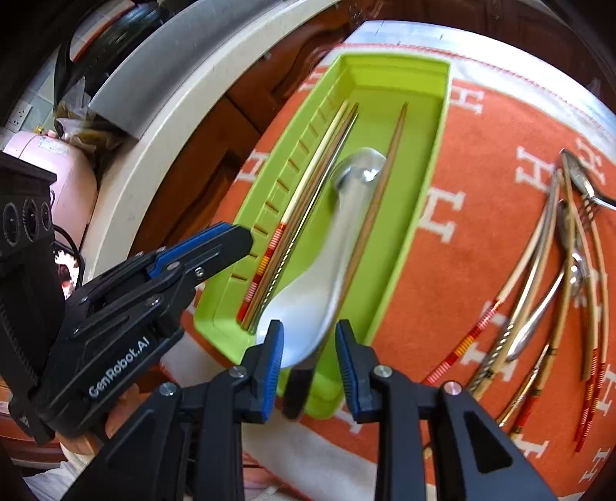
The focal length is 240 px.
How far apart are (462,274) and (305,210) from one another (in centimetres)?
13.1

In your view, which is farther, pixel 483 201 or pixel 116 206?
pixel 116 206

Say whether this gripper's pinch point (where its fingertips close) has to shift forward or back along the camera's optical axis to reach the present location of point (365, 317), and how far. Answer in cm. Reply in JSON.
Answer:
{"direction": "forward", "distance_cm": 2.8}

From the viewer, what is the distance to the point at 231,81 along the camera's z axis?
20.7 centimetres

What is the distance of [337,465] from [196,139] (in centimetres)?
36.4

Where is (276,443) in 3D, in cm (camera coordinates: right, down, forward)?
(-2.8, 15.0, 15.7)

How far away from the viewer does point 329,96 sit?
0.185 m

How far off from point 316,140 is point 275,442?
27.0 centimetres

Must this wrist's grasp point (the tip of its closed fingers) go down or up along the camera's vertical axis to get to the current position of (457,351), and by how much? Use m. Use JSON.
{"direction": "down", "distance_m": 0.020}

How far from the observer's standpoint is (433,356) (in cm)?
13.3

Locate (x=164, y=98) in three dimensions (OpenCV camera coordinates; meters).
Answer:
(-0.178, -0.205, 0.194)

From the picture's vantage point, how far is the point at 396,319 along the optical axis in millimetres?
150

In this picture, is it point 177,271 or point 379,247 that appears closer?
point 177,271

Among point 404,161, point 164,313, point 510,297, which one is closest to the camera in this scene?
point 164,313

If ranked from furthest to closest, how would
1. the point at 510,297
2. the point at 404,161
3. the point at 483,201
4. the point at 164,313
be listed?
the point at 404,161
the point at 483,201
the point at 510,297
the point at 164,313

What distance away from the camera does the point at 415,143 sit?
0.553 ft

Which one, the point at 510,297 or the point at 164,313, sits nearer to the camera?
the point at 164,313

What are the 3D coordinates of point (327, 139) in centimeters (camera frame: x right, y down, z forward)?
(1.8, -11.8, 19.8)

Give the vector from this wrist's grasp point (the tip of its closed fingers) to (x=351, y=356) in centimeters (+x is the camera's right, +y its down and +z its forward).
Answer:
(1.6, -0.1, -4.2)

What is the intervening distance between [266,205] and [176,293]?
111 millimetres

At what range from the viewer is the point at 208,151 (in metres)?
0.258

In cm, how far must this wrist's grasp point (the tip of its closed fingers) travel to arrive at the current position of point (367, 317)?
4.8

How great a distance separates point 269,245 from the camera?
0.194 m

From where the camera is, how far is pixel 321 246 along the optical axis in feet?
0.593

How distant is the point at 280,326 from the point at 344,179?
12.5 centimetres

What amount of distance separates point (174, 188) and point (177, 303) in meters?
0.224

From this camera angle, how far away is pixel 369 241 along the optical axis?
0.168 m
